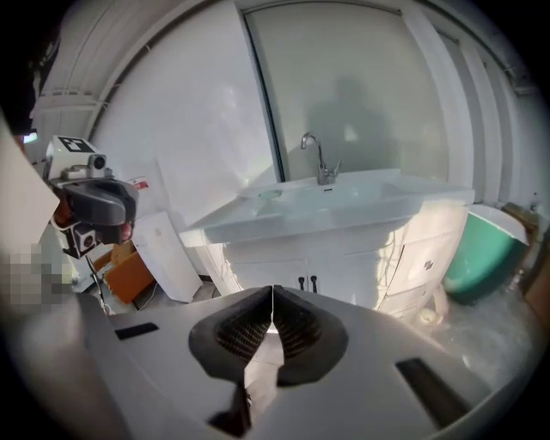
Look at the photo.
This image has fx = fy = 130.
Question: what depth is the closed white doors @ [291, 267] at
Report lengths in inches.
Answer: 13.9 in

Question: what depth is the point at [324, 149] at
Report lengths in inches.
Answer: 28.5 in

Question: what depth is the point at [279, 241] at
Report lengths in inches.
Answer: 12.7 in

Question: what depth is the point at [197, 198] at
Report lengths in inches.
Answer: 32.9 in

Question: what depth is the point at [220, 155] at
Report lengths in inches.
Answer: 27.5 in

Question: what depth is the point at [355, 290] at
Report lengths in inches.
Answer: 14.1 in

